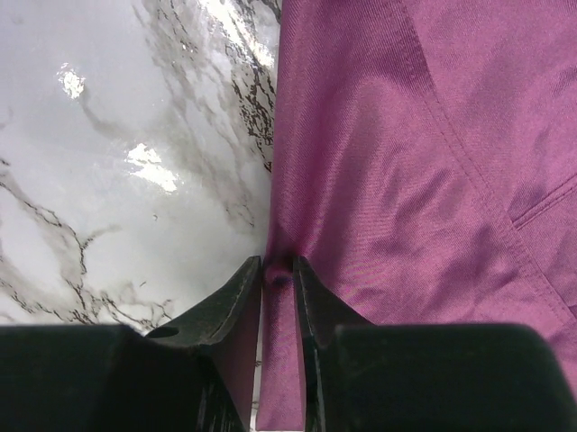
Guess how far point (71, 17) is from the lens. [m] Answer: Approx. 0.119 m.
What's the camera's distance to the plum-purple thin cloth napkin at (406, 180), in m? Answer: Approx. 0.143 m.
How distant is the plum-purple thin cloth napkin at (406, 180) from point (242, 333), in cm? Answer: Approx. 9.2 cm.
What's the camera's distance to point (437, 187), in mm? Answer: Approx. 146 mm.
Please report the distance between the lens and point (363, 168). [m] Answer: Approx. 0.140 m.
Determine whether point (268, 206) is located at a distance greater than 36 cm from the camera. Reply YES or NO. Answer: NO.
